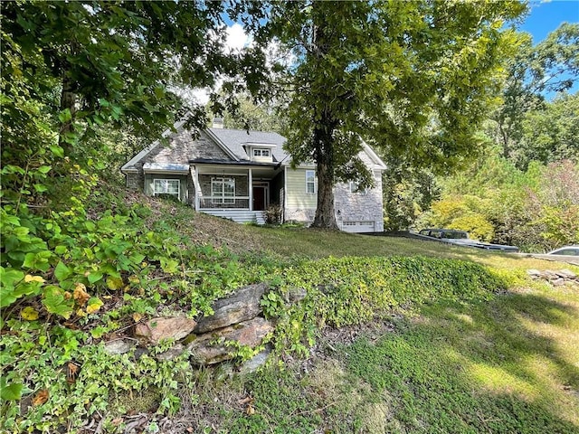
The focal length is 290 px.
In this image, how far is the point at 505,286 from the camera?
568cm

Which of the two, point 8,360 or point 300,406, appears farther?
point 300,406

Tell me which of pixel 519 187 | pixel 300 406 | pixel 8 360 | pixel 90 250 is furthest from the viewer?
pixel 519 187

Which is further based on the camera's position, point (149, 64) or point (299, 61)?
point (299, 61)

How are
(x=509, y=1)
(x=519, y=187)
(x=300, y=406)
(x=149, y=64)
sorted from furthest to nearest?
(x=519, y=187)
(x=509, y=1)
(x=149, y=64)
(x=300, y=406)

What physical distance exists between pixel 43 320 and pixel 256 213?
13.8 m

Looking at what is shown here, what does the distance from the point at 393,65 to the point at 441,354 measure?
178 inches

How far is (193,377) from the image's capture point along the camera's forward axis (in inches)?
93.7

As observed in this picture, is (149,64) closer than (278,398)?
No

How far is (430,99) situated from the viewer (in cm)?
680

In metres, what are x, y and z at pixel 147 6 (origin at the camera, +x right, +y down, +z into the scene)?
(-1.87, -2.78, 3.88)

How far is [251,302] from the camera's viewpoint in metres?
2.79

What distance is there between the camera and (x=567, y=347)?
401 centimetres

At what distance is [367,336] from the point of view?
11.7 feet

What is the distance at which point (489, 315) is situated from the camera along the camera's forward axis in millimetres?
4656

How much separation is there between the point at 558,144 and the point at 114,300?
3316 cm

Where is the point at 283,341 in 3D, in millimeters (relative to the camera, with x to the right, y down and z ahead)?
(-58, 1222, 2883)

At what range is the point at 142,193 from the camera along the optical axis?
578 cm

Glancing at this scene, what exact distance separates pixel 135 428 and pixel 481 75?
8461 mm

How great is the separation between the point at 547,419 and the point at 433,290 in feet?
7.57

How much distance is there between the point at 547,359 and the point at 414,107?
18.4 feet

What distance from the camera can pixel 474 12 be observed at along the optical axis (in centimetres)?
689

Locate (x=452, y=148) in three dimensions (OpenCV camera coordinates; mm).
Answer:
(4708, -1969, 8461)
